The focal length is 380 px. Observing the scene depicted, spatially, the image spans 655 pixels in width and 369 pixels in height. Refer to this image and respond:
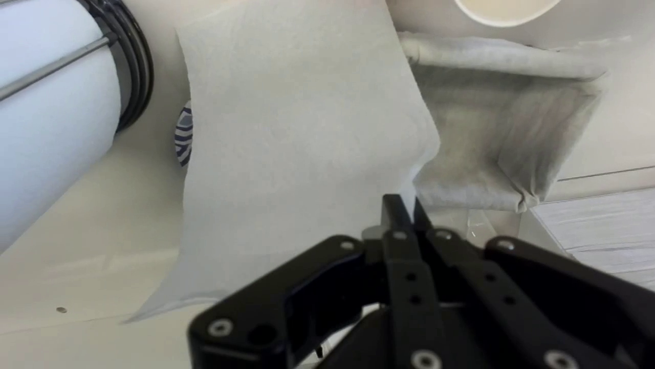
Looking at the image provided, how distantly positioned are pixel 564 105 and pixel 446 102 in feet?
0.334

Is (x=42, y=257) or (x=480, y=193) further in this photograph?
(x=42, y=257)

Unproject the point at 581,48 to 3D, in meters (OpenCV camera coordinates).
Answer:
(0.245, -0.135, 0.367)

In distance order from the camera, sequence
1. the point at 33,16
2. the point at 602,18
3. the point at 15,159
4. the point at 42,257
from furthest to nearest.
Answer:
the point at 42,257, the point at 602,18, the point at 33,16, the point at 15,159

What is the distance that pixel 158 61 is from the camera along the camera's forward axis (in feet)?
1.163

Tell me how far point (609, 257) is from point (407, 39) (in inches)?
12.23

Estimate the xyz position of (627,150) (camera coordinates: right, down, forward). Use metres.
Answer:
(0.349, -0.041, 0.442)

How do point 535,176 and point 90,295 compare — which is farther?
point 90,295

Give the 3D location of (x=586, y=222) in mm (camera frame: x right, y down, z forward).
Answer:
(299, 43, 439)

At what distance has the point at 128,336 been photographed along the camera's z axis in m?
0.554

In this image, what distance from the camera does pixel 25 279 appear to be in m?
0.515

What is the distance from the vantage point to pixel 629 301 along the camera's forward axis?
9.4cm

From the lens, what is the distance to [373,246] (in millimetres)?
129

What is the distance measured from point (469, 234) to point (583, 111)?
0.232m

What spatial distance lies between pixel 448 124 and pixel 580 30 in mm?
146

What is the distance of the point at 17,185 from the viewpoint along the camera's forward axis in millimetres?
211

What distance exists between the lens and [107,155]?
1.347 feet

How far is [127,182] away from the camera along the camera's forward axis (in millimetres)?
433

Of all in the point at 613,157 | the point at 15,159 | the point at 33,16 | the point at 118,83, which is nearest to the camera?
the point at 15,159

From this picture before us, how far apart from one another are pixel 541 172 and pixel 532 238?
0.144 metres

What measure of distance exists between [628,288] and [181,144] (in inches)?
13.52

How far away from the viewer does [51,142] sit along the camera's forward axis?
232 millimetres

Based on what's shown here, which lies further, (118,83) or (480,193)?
(480,193)
